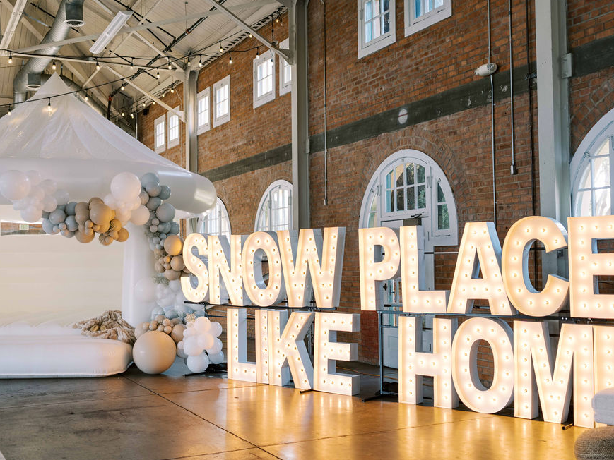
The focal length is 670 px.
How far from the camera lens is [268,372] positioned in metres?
6.76

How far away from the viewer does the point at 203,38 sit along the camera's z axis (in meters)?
12.5

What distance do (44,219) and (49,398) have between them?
5.95ft

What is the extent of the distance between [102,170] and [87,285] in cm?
324

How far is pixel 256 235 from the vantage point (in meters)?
6.90

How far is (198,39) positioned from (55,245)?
201 inches

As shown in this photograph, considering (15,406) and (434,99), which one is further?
(434,99)

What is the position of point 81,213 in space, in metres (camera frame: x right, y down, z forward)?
(-2.24, -0.17, 6.59)

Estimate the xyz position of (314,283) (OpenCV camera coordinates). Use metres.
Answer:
(0.08, 0.53, 6.50)

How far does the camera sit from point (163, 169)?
7.61 metres

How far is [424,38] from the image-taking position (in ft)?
25.4

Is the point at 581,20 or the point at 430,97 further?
the point at 430,97

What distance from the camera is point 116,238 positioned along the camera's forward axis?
6.98m

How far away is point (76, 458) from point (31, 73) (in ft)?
40.2

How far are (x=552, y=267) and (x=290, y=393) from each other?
8.77 feet

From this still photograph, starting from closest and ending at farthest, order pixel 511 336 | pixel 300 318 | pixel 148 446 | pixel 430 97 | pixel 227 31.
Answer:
pixel 148 446 → pixel 511 336 → pixel 300 318 → pixel 430 97 → pixel 227 31

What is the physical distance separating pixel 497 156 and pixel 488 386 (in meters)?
2.33

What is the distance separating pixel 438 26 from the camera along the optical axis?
7.57 m

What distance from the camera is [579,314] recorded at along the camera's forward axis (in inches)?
194

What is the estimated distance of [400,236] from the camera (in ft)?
19.5

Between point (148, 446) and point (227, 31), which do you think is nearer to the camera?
point (148, 446)

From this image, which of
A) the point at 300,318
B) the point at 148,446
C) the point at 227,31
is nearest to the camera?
the point at 148,446

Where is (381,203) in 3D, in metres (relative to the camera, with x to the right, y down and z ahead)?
(0.94, -0.33, 8.45)
